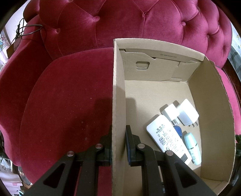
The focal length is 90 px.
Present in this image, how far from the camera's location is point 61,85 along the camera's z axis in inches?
9.90

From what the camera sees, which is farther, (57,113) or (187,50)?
(57,113)

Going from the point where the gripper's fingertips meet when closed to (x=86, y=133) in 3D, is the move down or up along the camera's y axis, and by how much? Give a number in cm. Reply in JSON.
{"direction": "down", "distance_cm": 2.7}

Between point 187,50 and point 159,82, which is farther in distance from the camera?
point 159,82

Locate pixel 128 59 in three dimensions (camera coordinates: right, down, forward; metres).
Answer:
(0.020, -0.091, 0.173)

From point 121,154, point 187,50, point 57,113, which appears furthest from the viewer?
point 57,113

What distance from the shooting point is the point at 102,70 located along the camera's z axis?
0.265 metres

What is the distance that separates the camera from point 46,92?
0.244m

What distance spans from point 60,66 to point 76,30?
0.538ft

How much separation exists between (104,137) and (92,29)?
380 mm

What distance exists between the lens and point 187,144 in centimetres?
14.7

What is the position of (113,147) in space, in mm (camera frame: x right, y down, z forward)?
(-4, 36, 71)

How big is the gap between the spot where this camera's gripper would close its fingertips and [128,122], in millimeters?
62

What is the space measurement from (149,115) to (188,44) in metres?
0.395

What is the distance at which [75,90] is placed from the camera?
9.28 inches

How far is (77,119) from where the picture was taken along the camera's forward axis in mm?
198

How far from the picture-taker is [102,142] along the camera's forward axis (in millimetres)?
83

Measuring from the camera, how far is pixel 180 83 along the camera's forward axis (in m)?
0.224

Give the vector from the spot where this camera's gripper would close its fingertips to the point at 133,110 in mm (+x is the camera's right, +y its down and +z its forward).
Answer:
(31, -22, 69)

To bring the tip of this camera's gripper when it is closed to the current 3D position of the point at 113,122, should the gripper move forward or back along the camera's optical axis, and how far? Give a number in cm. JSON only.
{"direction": "back", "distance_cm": 5.1}

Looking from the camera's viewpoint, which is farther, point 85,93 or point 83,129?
point 85,93

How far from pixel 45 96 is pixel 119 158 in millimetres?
301

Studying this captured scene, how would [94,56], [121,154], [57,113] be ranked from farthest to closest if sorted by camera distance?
[94,56], [57,113], [121,154]

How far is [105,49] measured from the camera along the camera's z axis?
1.079 ft

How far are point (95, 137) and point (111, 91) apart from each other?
11.7cm

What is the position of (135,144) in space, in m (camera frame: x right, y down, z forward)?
(0.015, 0.038, 0.081)

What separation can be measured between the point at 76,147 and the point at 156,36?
1.463 feet
